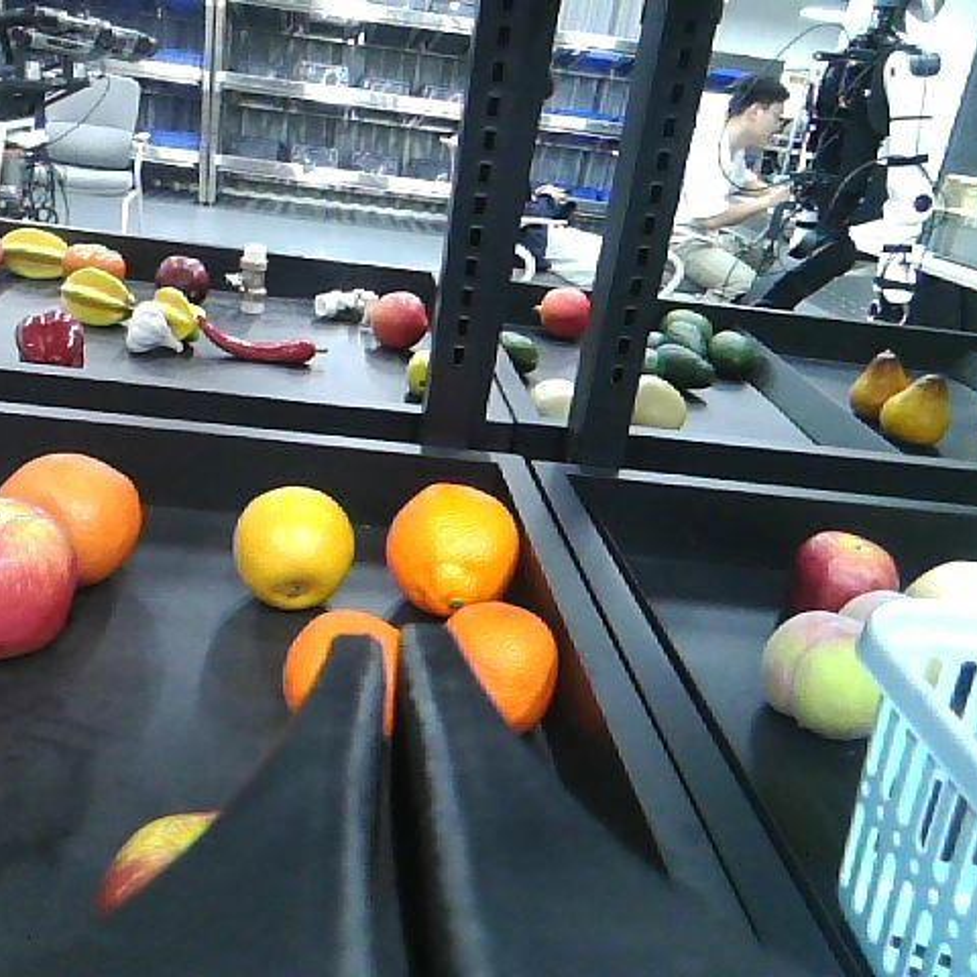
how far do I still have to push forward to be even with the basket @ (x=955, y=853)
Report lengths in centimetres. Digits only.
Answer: 20.3
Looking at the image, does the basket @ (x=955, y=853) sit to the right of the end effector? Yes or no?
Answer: yes
